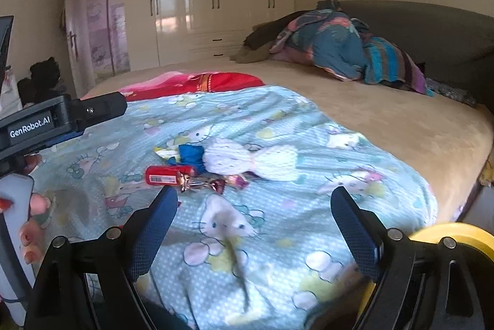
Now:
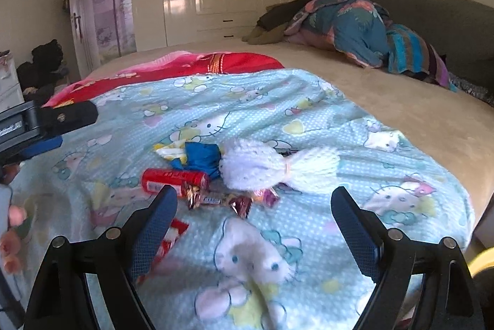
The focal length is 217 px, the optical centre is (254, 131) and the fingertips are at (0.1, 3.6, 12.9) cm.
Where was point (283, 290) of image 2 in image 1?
[246, 241]
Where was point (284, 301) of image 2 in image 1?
[246, 248]
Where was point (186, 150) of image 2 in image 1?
[179, 151]
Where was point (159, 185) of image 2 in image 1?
[159, 177]
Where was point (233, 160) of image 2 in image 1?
[212, 153]
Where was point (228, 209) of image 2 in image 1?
[210, 189]
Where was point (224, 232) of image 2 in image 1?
[206, 206]
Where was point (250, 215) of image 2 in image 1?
[225, 193]
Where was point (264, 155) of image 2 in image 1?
[234, 149]
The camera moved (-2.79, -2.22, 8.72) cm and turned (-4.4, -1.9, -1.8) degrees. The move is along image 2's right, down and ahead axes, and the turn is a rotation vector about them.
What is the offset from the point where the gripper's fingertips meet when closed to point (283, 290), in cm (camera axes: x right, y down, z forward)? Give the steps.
In image 1: (246, 241)
Lens distortion: too large to triangulate
Depth by eye ~ 13.5 cm
Right of the camera ~ 2.3 cm
Down from the camera ~ 12.4 cm
Offset = (right, down, depth) - fingertips = (2.3, 12.4, 13.5) - (0.1, 3.6, 12.9) = (2.2, 8.8, 0.6) cm
Would closing now pinch that exact spot? no
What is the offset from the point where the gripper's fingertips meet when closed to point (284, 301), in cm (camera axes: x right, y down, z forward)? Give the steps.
In image 1: (246, 248)
Lens distortion: too large to triangulate
Depth by eye ~ 12.7 cm
Right of the camera ~ 2.3 cm
Down from the camera ~ 12.9 cm
Offset = (right, down, depth) - fingertips = (2.3, 12.9, 12.7) - (0.1, 3.6, 12.9) = (2.2, 9.3, -0.2) cm
Would closing now pinch that exact spot? no
